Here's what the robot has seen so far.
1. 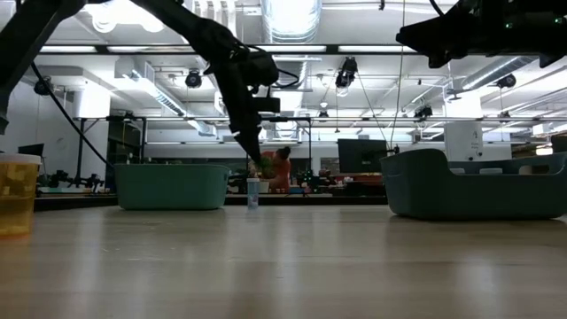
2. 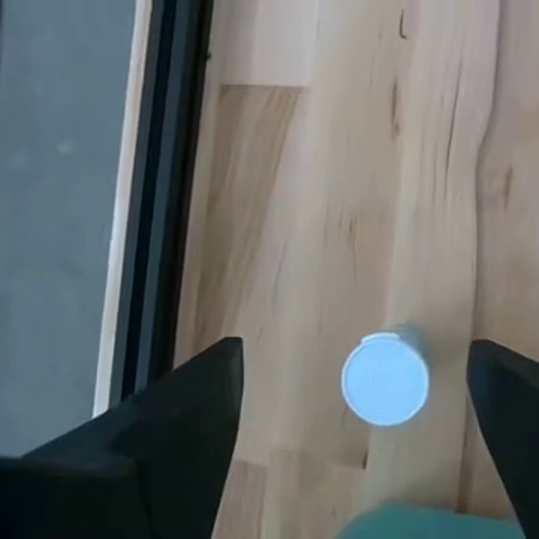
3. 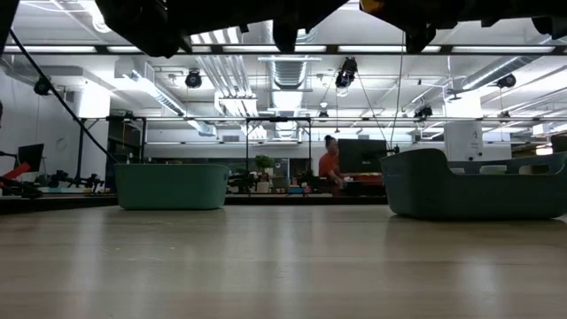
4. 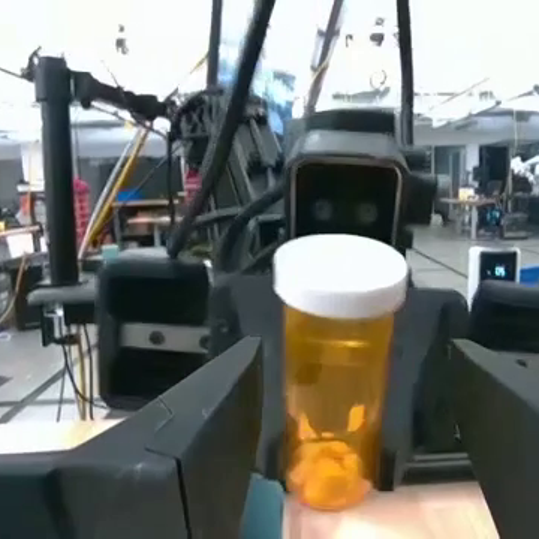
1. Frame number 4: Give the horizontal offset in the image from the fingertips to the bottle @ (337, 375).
left by 5 millimetres
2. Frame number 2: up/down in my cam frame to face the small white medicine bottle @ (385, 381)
down
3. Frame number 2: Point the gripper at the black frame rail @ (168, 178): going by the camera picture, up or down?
up
